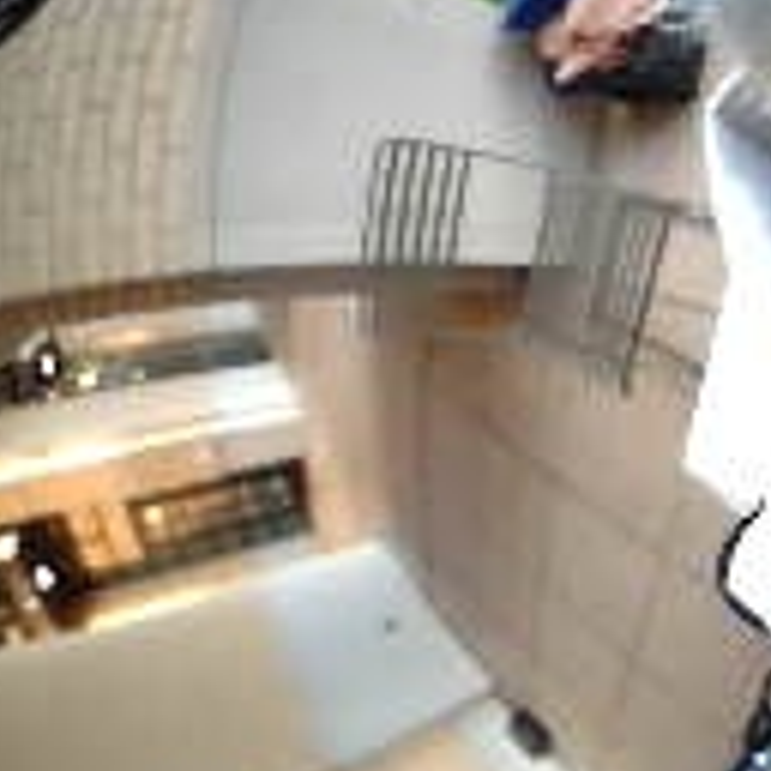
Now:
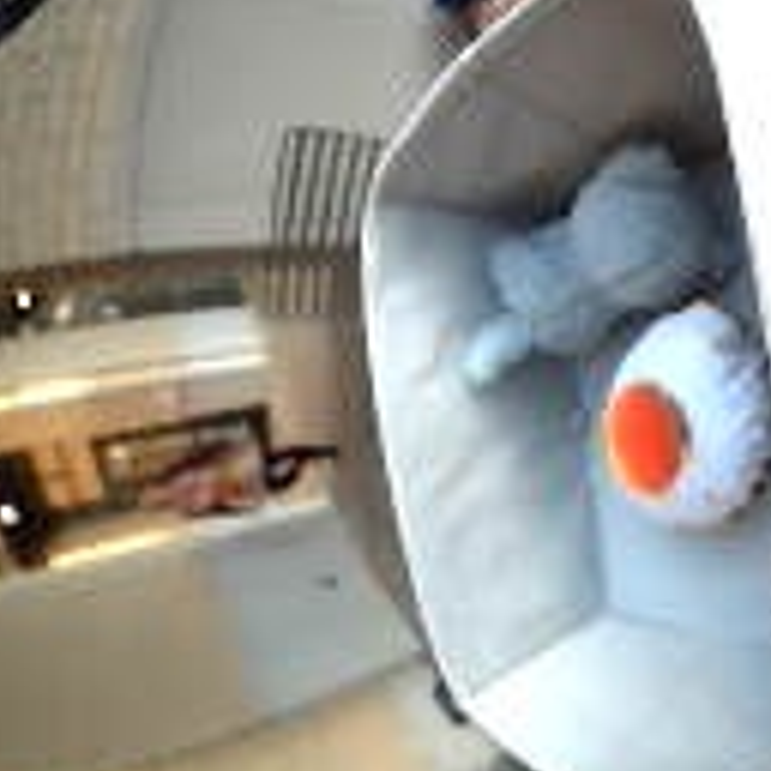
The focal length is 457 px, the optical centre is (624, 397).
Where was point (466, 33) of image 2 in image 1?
[535, 58]
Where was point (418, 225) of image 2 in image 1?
[735, 147]
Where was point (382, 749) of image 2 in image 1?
out of view
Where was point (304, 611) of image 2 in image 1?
[365, 657]
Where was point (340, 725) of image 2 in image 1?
out of view
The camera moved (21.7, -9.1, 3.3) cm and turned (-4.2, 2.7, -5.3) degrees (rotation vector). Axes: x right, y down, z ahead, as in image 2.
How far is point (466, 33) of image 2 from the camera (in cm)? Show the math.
In image 1: (535, 58)
Lens distortion: too large to triangulate
Estimated depth ≈ 106.5 cm
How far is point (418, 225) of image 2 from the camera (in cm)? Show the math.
In image 1: (735, 147)
Lens distortion: too large to triangulate
Estimated depth ≈ 26.6 cm
